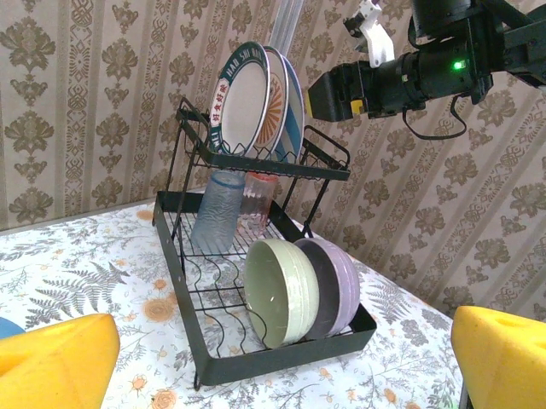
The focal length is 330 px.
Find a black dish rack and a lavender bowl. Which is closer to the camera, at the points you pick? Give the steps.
Black dish rack: pixel (209, 294), depth ≈ 54.9 cm
Lavender bowl: pixel (336, 273), depth ≈ 46.1 cm
Comparison: 46.1 < 54.9
Closer to the camera: lavender bowl
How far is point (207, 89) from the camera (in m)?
0.788
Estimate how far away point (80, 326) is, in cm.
8.2
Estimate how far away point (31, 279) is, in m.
0.480
